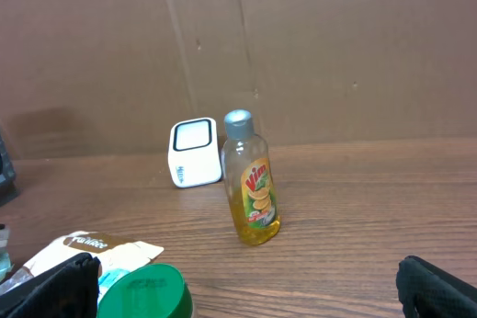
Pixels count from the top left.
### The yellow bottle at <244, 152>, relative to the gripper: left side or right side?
left

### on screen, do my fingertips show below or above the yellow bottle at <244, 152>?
below

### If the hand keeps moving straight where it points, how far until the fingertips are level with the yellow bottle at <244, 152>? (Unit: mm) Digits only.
232

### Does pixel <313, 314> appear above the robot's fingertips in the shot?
no

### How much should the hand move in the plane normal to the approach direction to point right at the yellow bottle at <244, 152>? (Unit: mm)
left by 13; down by 57

